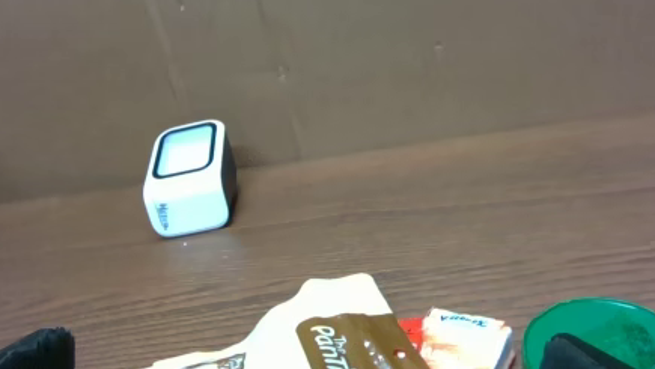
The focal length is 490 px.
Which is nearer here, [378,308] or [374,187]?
[378,308]

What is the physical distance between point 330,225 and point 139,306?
0.191 meters

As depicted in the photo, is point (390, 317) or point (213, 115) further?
point (213, 115)

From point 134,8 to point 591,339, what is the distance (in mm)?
587

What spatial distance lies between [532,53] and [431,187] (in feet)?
0.634

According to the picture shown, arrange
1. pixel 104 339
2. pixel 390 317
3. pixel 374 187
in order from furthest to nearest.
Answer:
pixel 374 187
pixel 104 339
pixel 390 317

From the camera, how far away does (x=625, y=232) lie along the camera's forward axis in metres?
0.378

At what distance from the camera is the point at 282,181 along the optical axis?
596 millimetres

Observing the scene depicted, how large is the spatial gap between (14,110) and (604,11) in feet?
2.515

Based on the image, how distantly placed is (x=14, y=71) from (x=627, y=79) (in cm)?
77.3

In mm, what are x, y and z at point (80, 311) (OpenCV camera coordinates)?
(-229, 117, 443)

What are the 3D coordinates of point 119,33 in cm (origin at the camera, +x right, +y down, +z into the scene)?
(-26.4, -19.1, 60.5)

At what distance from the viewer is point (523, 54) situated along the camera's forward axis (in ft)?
1.781

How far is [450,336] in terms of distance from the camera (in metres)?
0.291

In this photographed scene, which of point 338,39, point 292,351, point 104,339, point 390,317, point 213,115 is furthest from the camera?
point 213,115

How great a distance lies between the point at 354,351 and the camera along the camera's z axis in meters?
0.268

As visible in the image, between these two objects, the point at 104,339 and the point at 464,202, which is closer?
the point at 104,339

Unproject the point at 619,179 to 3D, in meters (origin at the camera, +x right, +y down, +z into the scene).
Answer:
(0.260, -0.004, 0.443)

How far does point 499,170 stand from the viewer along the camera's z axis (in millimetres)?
503

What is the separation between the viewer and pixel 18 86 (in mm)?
668

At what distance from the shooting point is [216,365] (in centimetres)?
30.7

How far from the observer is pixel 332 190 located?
21.51 inches

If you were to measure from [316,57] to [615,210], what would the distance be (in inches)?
13.71
